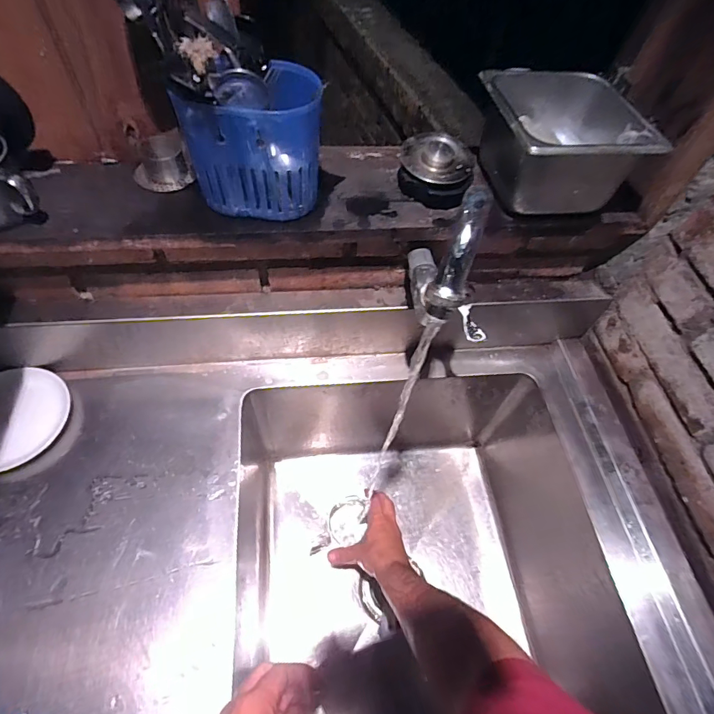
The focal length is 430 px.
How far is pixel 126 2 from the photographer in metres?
0.344

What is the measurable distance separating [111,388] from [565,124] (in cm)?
70.5

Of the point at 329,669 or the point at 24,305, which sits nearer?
the point at 24,305

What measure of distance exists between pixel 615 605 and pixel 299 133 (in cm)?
65.2

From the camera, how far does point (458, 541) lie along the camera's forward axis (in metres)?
0.814

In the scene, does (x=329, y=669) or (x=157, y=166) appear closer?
(x=157, y=166)

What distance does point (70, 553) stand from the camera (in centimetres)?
49.5

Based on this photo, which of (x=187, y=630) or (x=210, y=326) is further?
(x=210, y=326)

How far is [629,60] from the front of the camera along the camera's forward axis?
1.734 feet

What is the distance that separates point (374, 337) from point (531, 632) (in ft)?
1.909

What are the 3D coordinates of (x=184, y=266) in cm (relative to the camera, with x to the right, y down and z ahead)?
(-21.5, -11.3, 53.1)

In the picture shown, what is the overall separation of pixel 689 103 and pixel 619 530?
0.500 m

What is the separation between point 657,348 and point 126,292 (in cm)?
69.9

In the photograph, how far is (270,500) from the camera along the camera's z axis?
2.632ft

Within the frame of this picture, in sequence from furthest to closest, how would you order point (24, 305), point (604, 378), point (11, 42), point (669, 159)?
point (604, 378)
point (24, 305)
point (669, 159)
point (11, 42)

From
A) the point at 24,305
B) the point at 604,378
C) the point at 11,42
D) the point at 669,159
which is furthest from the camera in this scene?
the point at 604,378

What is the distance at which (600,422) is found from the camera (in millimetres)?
620

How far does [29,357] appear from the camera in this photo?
0.603 meters

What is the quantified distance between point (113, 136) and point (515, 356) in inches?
24.53

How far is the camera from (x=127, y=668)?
439 mm

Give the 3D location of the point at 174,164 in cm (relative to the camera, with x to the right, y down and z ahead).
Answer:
(-20.8, -21.8, 48.4)

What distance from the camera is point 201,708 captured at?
0.426m

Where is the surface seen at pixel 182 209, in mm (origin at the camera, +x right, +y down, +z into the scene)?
(-199, -168, 487)
